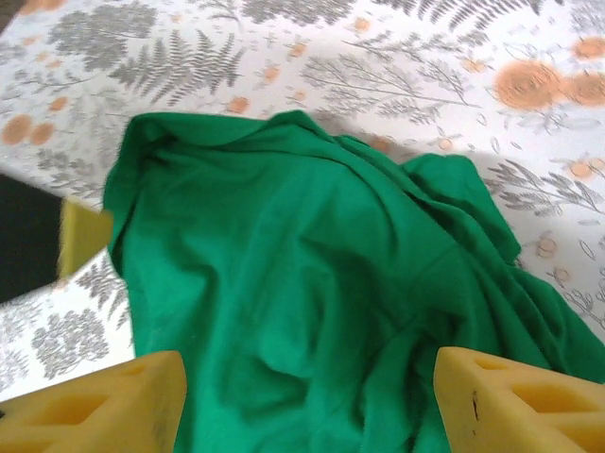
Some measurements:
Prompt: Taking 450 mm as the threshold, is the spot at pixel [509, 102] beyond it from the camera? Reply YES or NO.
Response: NO

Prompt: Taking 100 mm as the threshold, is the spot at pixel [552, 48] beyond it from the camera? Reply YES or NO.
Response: YES

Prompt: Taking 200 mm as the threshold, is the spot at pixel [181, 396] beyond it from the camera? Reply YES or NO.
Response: NO

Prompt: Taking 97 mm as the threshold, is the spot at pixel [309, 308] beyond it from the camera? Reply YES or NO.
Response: YES

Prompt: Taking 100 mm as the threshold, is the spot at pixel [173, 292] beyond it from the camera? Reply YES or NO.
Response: YES

